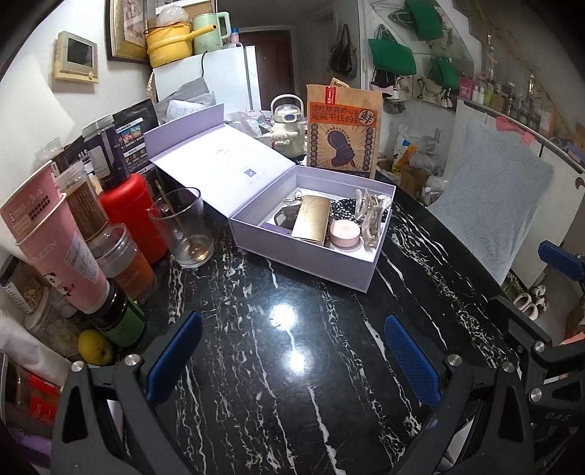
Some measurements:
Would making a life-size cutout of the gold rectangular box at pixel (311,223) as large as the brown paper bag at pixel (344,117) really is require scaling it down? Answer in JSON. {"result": "no"}
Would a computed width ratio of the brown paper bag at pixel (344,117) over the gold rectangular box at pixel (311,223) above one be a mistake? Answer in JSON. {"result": "no"}
